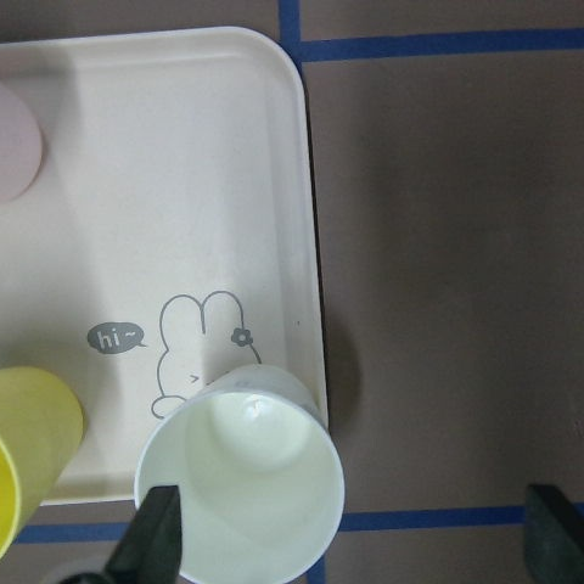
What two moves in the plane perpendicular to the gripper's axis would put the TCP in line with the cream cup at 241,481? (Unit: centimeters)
left 5 centimeters; down 5 centimeters
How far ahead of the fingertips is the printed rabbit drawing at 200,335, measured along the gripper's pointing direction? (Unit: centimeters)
13 centimeters
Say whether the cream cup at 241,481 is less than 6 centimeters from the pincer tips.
no
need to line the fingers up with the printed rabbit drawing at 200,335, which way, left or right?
left
